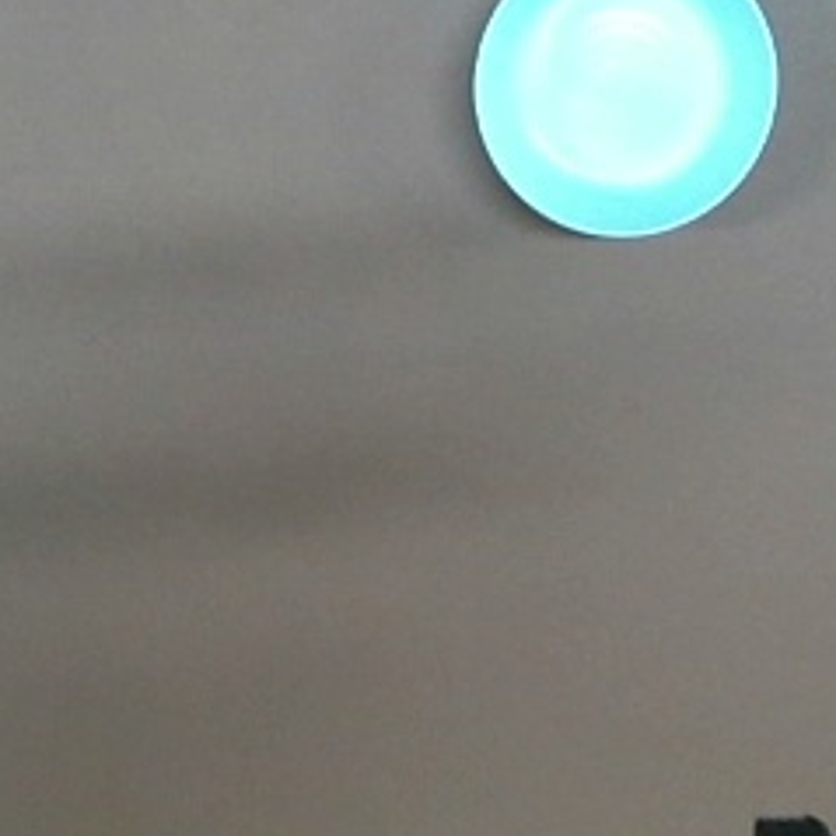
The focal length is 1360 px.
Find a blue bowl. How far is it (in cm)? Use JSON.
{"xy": [627, 64], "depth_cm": 56.5}
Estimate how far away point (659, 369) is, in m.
0.602
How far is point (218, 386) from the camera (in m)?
0.620
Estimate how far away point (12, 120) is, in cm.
60.0
